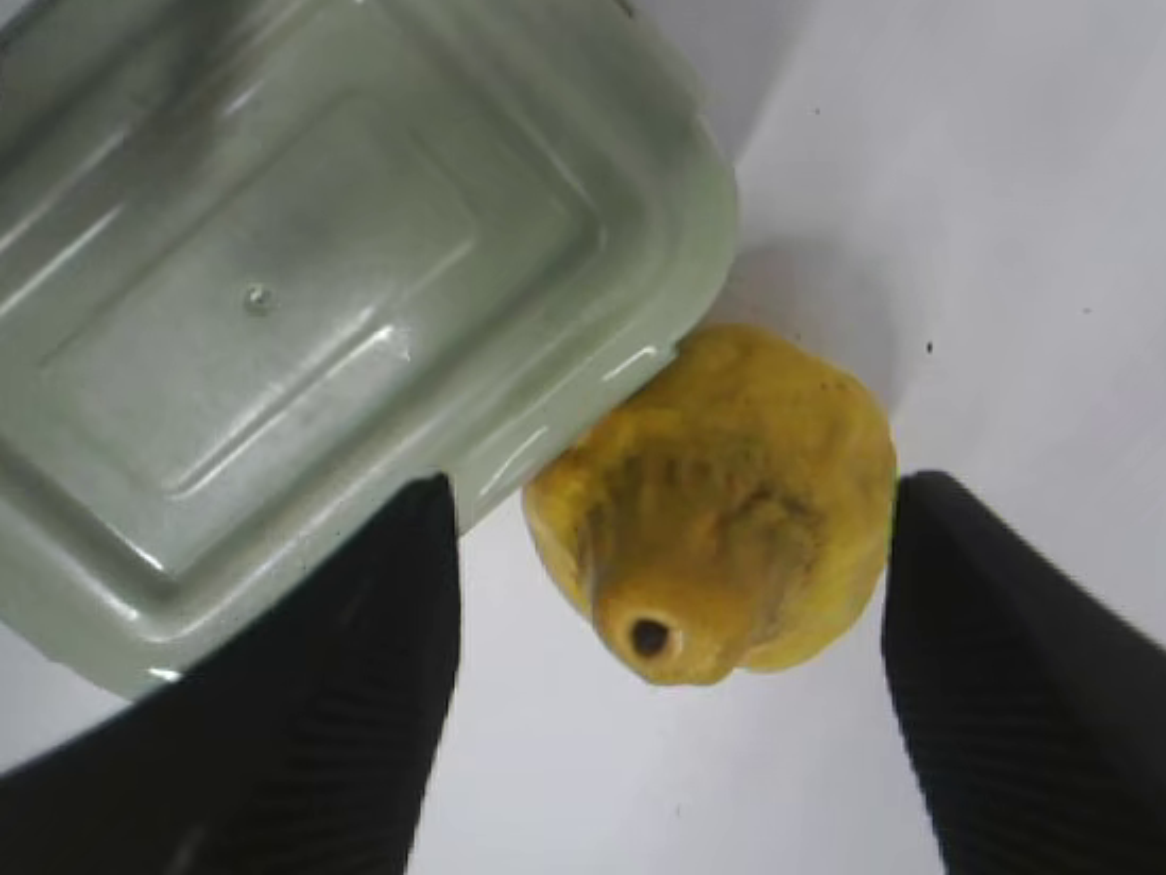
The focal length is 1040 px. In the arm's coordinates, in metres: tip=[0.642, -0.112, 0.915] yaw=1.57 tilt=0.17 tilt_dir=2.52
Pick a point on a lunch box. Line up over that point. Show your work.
Lunch box: pixel (321, 262)
Spot straight below the gripper: (626, 356)
Error right in the image: about -0.051 m
Error up in the image: about 0.019 m
Image right, in the arm's axes = (cos(yaw), sin(yaw)) = (cos(1.57), sin(1.57)) = (0.001, 1.000)
Image up, in the arm's axes = (-sin(yaw), cos(yaw)) = (-1.000, 0.001)
Move = error right * image right + error up * image up = -0.051 * (0.001, 1.000) + 0.019 * (-1.000, 0.001) = (-0.019, -0.051) m
Goal = tip + move = (0.642, -0.112) + (-0.019, -0.051) = (0.623, -0.163) m
Length of the move = sqrt((-0.019)^2 + (-0.051)^2) = 0.054 m
Lined up before the move (within 0.02 m)? 0.054 >= 0.02, so no
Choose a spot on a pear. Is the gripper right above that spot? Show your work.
Pear: pixel (723, 495)
Spot straight below the gripper: (626, 356)
Error right in the image: about 0.016 m
Error up in the image: about -0.023 m
Image right, in the arm's axes = (cos(yaw), sin(yaw)) = (cos(1.57), sin(1.57)) = (0.001, 1.000)
Image up, in the arm's axes = (-sin(yaw), cos(yaw)) = (-1.000, 0.001)
Move = error right * image right + error up * image up = 0.016 * (0.001, 1.000) + (-0.023) * (-1.000, 0.001) = (0.023, 0.016) m
Goal = tip + move = (0.642, -0.112) + (0.023, 0.016) = (0.665, -0.096) m
Length of the move = sqrt(0.023^2 + 0.016^2) = 0.028 m
Lined up (within 0.02 m)? 0.028 >= 0.02, so no
